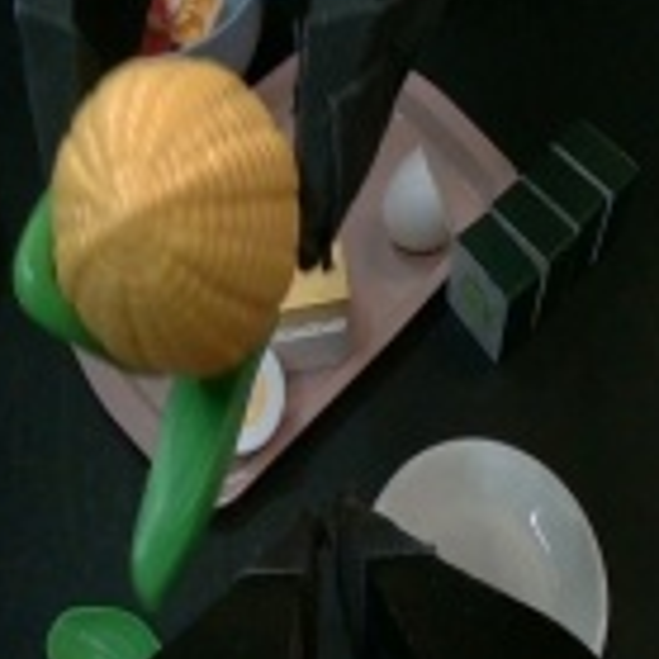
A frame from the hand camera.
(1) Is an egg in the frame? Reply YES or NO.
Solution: YES
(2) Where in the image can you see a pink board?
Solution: <357, 343>
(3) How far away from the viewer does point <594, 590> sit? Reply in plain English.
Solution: Depth: 0.310 m.
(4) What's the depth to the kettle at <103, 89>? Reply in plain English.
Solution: I'd need a view that shows the kettle, and this one doesn't.
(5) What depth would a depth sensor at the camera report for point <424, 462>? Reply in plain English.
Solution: The camera is 0.345 m from point <424, 462>.
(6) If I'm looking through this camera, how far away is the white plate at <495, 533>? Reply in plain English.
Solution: Maybe 0.333 m.
